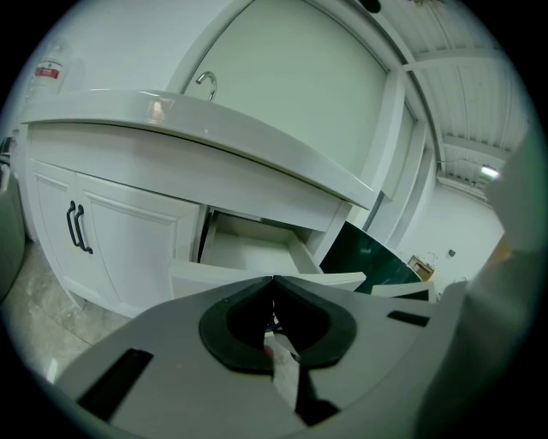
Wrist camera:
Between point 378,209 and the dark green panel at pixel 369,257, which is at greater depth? point 378,209
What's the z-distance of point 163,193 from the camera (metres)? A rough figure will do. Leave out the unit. 0.16
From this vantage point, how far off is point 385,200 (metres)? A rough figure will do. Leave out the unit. 1.51
